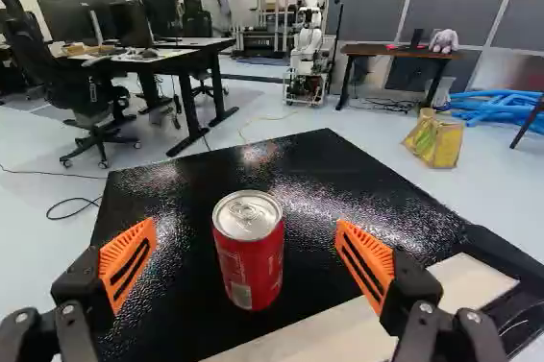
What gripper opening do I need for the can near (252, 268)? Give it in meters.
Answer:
0.053 meters
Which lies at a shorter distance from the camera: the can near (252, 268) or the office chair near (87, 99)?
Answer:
the can
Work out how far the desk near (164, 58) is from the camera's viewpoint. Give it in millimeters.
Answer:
1653 millimeters
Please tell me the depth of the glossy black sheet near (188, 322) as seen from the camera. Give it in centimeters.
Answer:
21.2 centimeters
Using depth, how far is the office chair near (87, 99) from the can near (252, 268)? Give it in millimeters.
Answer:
1949 millimeters
